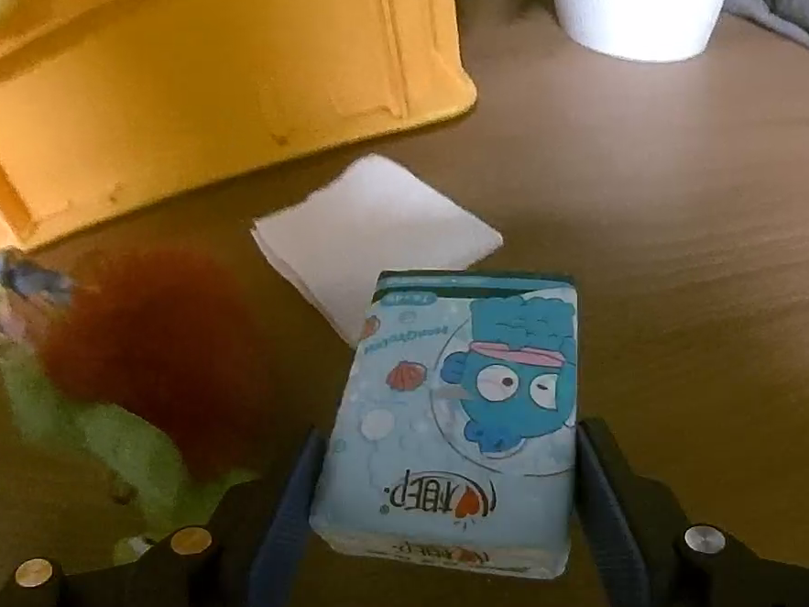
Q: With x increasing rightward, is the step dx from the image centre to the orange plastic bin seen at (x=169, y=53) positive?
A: no
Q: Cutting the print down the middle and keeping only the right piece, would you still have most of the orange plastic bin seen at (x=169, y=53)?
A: no
